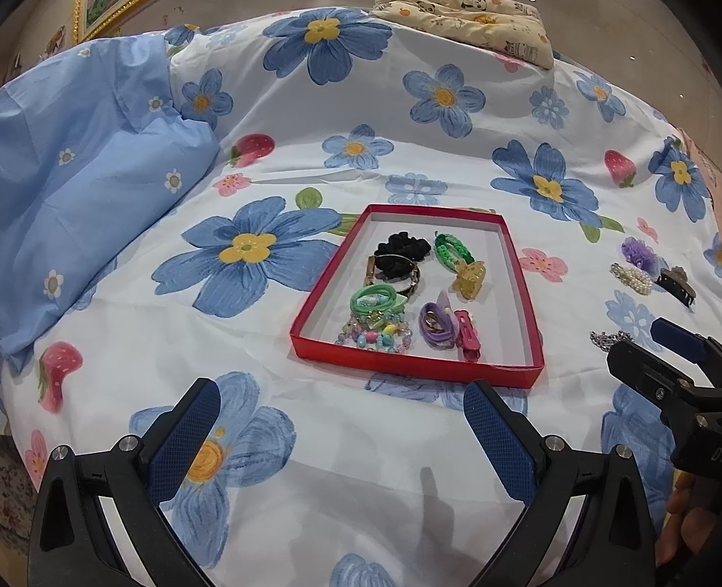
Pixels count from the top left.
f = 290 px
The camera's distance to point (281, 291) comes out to 31.0cm.
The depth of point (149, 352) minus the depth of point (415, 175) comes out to -29.4cm.
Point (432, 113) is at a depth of 50.8cm.
